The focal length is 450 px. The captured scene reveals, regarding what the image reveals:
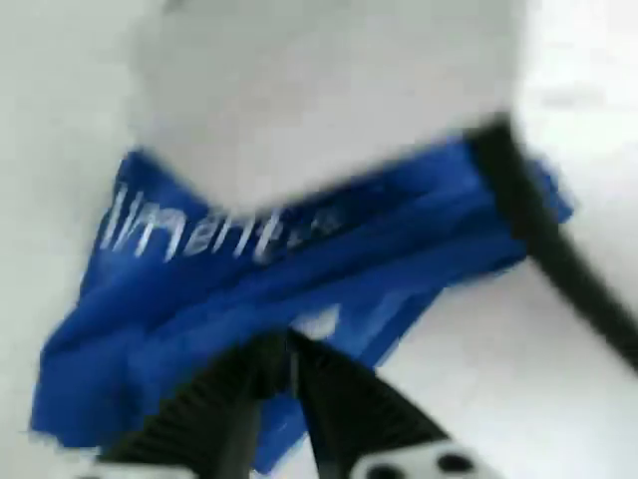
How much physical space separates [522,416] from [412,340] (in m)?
0.07

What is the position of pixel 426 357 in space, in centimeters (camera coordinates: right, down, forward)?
(4.4, 4.8, 18.3)

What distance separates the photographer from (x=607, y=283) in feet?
0.56

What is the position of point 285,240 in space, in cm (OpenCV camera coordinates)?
(-1.2, 0.1, 15.8)

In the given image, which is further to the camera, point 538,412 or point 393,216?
point 538,412

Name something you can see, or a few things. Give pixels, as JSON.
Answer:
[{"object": "black cable", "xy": [532, 236]}]

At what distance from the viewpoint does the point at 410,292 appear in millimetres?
163

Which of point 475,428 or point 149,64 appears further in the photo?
point 475,428

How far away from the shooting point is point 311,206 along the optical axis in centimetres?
15.3

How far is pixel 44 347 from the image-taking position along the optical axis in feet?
0.53

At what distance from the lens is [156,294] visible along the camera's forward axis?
0.16 m

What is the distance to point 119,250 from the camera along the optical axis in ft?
0.51

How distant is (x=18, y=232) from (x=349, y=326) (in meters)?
0.12

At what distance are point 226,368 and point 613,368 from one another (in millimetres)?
170

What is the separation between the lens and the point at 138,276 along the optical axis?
15.5cm

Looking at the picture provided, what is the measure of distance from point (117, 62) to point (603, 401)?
0.23 m

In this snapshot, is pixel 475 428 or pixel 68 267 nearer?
pixel 68 267

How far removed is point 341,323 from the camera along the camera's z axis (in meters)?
0.17
